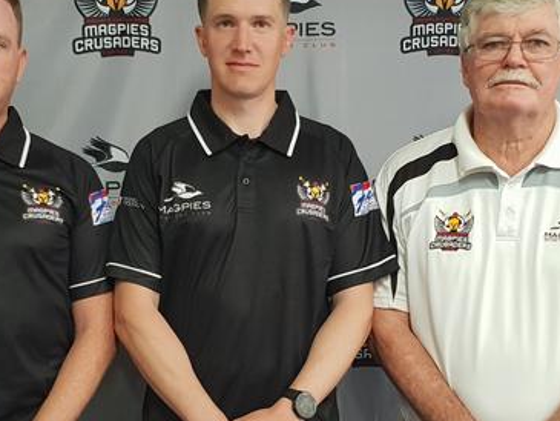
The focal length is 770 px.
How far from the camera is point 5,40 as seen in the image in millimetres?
1700

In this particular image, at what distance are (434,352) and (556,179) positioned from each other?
0.49m

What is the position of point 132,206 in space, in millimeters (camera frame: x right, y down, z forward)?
(-348, -9, 1804)

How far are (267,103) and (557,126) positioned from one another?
2.23ft

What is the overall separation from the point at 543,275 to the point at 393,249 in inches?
13.4

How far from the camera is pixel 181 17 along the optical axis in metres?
2.32

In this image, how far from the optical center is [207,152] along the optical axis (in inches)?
71.2

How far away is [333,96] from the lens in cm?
237

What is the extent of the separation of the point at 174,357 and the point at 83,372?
23 cm

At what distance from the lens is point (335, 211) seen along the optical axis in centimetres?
184

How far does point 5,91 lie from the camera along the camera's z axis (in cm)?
172

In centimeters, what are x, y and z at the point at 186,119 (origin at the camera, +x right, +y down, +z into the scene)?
(-23, -23, 190)

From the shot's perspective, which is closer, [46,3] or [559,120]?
[559,120]

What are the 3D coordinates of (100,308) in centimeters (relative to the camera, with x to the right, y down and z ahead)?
(-42, 23, 180)

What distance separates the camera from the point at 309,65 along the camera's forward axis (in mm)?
2370

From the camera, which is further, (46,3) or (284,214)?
(46,3)

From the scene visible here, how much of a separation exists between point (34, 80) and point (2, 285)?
833 mm

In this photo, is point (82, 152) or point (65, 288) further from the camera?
point (82, 152)

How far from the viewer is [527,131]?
1.81 meters

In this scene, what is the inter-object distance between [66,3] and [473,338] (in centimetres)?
151

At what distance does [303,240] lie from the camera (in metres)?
1.79
